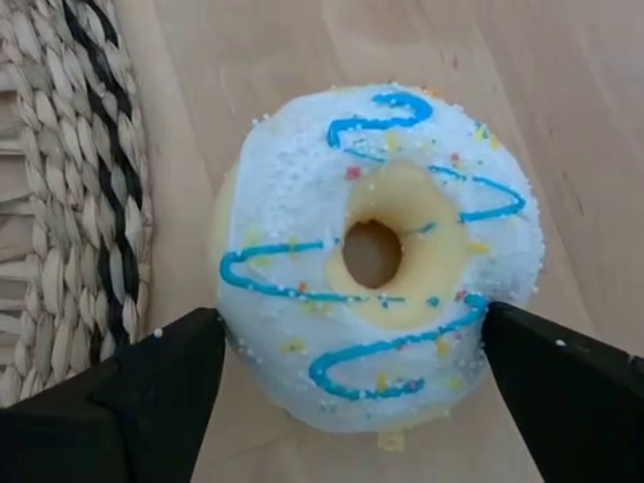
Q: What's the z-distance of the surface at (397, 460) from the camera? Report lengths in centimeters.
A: Roughly 11.3 centimeters
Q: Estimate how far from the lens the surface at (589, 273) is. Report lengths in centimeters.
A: Roughly 12.4 centimeters
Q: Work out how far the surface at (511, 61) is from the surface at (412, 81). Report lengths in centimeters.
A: Roughly 3.2 centimeters
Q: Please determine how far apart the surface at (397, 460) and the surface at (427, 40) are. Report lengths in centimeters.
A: Roughly 11.9 centimeters
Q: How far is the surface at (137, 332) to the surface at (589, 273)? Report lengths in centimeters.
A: Roughly 12.5 centimeters
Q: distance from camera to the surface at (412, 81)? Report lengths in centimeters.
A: Roughly 12.7 centimeters
